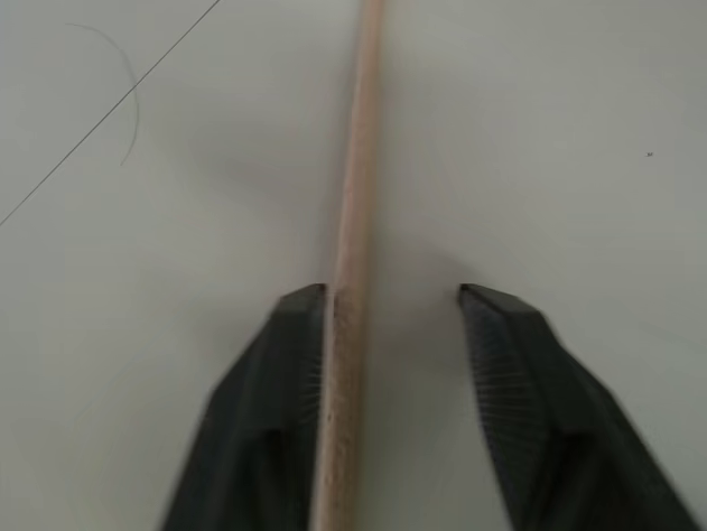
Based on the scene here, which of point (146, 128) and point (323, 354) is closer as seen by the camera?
point (323, 354)

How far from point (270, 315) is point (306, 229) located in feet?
0.097

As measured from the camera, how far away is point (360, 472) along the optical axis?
93mm

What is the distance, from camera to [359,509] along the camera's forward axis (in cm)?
9.0

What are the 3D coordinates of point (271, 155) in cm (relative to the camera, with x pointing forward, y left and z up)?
(11.6, 2.1, 2.9)

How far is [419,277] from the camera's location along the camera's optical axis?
0.328ft

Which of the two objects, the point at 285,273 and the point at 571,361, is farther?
the point at 285,273

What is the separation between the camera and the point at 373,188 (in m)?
0.108

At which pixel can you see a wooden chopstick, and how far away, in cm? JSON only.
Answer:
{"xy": [350, 277], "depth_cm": 10.2}

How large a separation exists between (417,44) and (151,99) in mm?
81

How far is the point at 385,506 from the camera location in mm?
84

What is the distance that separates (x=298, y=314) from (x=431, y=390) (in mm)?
32

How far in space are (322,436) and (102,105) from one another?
121 millimetres

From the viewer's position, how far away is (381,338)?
98 millimetres

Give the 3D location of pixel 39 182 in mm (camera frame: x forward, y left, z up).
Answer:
(136, 97, 26)

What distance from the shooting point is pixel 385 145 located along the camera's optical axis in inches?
4.34

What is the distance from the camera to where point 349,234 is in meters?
0.103

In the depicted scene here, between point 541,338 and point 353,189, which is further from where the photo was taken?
point 353,189
